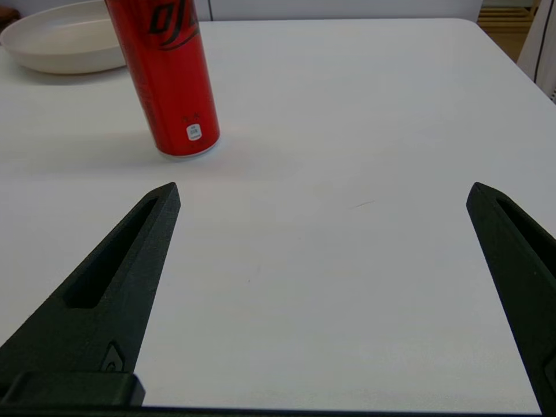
Tell me whether point (48,313) is closer to the camera than point (6,224). Yes or no?
Yes

Is it point (346,198) or point (468,329) that's farther from the camera?
point (346,198)

Say the depth of point (28,376). I need it in inches.
2.4

Depth check: which is nearer the camera, point (161,151) or point (276,236)?
point (276,236)

From point (28,376), how far is point (48,313), in inches?
0.7

Can you measure point (161,151) to point (346,198), in inches?
6.9

If you measured straight from point (276,236) to point (6,224) with a ruler, what would you get, in inches?
8.7

